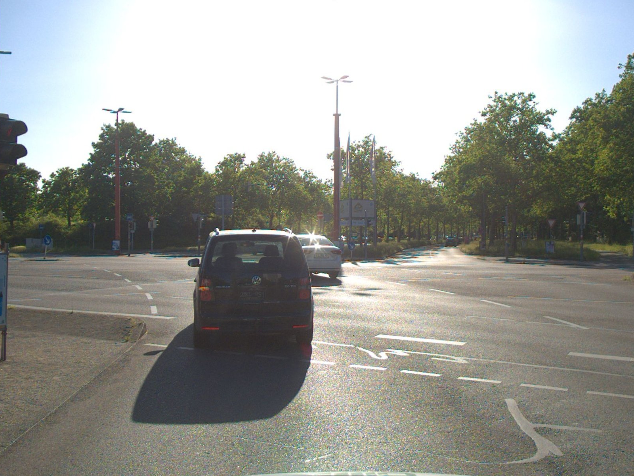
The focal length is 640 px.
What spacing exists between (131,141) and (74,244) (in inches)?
516

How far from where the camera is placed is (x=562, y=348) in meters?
8.99

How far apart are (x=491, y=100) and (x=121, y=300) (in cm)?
4903

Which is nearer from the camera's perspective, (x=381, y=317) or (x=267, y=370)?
(x=267, y=370)

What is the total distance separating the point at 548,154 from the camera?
5441 centimetres

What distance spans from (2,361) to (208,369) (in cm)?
256

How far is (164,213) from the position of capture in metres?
75.3

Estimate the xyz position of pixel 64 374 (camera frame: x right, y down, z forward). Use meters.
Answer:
(-2.84, 1.46, 7.27)

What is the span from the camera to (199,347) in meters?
8.69

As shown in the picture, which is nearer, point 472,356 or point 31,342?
point 472,356

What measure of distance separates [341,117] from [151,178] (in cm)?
3197

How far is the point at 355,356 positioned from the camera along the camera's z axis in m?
8.44

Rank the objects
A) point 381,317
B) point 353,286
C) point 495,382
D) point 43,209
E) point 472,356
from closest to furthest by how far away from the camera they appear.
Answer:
1. point 495,382
2. point 472,356
3. point 381,317
4. point 353,286
5. point 43,209

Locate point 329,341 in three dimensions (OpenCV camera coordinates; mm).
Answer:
(198, 1494, 9673)

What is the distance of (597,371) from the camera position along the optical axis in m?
7.41

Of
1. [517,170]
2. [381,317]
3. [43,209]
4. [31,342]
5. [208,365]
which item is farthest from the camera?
[43,209]

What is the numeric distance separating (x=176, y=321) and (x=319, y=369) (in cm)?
493

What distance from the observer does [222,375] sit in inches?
303

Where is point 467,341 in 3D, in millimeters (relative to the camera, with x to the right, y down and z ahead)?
(2276, 1487, 9625)

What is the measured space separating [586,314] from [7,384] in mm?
10188

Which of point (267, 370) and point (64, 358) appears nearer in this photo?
point (267, 370)

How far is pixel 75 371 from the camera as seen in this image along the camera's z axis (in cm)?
736

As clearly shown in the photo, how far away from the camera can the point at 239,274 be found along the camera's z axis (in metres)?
8.28
